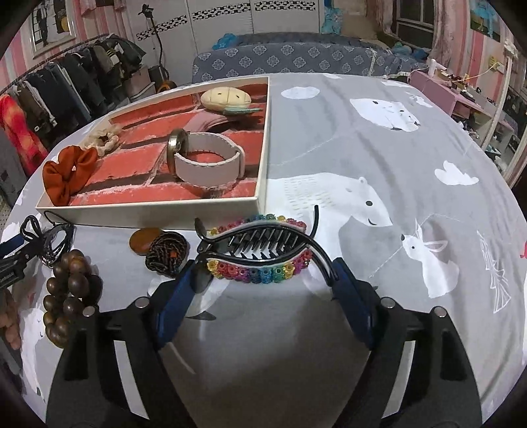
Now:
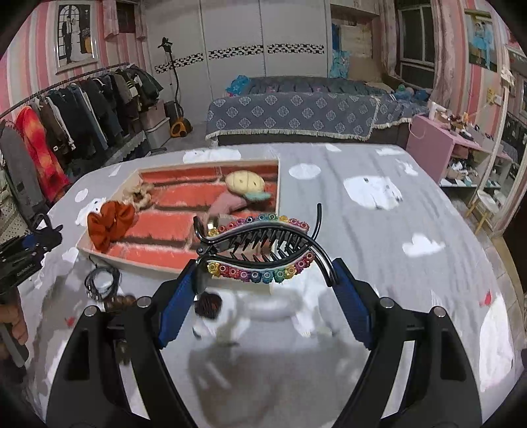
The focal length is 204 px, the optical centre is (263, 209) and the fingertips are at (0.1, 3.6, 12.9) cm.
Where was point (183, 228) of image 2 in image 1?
[149, 161]
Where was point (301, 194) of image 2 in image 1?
[298, 110]
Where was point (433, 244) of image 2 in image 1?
[466, 176]
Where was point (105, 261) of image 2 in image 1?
[60, 216]
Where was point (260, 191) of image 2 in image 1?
[245, 105]
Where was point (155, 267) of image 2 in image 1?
[109, 206]
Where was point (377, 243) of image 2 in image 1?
[405, 164]
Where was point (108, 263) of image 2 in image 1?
[63, 217]
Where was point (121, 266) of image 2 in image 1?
[75, 216]
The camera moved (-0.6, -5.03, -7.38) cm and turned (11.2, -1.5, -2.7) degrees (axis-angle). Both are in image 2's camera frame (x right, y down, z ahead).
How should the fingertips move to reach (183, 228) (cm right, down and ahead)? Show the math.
Same point in image 1: (149, 161)
Lens distortion: too large to triangulate
Depth by eye ≈ 29.3 cm
Right of the camera ≈ -12.1 cm
Down from the camera ≈ 2.8 cm
Offset = (right, down, depth) - fingertips = (-12.1, 2.8, 29.3) - (0.1, 3.6, 12.9) = (-12.2, -0.8, 16.4) cm
Between the fingers? no
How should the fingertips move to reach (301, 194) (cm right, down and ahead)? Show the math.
Same point in image 1: (298, 110)
Lens distortion: too large to triangulate
Depth by eye ≈ 32.7 cm
Right of the camera ≈ 6.3 cm
Down from the camera ≈ -2.5 cm
Offset = (right, down, depth) - fingertips = (6.3, -2.5, 32.7) - (0.1, 3.6, 12.9) = (6.2, -6.1, 19.8) cm
Between the fingers? no
